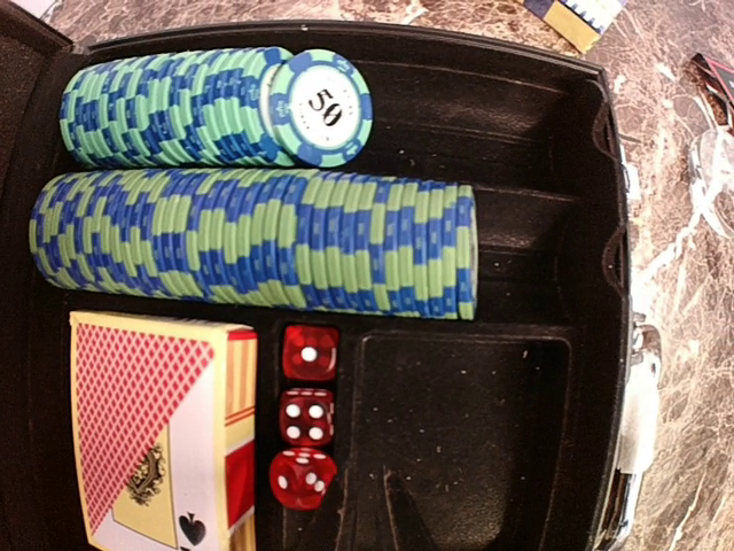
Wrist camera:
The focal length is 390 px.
Q1. What's the image-vertical offset of the red-backed card deck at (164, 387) from the gripper's line in the wrist camera? (Unit: inches)
A1. 0.7 inches up

Q2. Where does the red die at (302, 471) sit, left or right, with respect to the gripper?
A2. left

Q3. The red-backed card deck sideways from the fingers: how far? (Unit: inches)
A3. 2.2 inches to the left

